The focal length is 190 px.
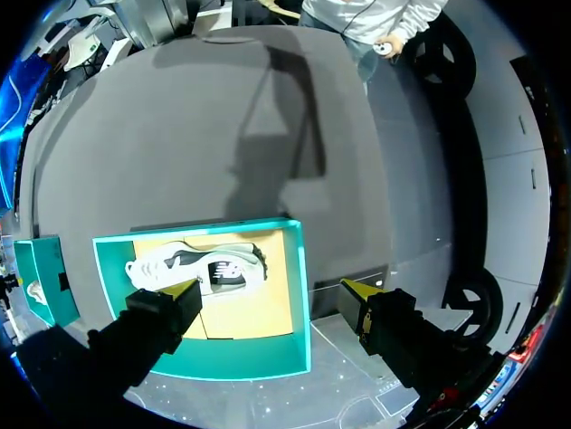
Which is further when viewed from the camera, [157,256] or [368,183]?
[368,183]

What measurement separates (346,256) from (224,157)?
1.162 ft

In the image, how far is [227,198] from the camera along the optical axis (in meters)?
0.385

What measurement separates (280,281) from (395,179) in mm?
1328

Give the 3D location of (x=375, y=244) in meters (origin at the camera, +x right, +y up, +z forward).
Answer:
(0.230, -0.077, 0.444)

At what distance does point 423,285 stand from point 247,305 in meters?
1.775

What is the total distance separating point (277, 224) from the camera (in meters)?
0.263

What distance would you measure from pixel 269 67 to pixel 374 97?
1338 mm

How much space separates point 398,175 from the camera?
1311 mm

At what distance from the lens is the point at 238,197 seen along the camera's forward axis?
0.389 meters

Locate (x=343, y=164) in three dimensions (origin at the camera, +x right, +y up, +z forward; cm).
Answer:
(13.7, 11.8, 42.6)

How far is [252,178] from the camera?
0.393 meters

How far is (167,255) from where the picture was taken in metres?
0.312

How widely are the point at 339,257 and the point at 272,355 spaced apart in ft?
0.885

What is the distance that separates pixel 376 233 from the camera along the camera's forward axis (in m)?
0.444

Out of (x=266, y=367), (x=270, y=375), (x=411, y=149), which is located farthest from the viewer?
(x=411, y=149)

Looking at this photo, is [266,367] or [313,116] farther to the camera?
[313,116]

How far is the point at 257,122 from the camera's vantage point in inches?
15.45

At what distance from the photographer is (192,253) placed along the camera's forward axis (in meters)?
0.316

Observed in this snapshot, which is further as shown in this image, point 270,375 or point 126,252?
point 126,252

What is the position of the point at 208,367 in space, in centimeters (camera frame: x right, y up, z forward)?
(-15.5, -31.7, 27.6)

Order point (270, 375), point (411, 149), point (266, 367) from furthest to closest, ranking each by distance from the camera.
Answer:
1. point (411, 149)
2. point (266, 367)
3. point (270, 375)

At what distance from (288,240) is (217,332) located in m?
0.289
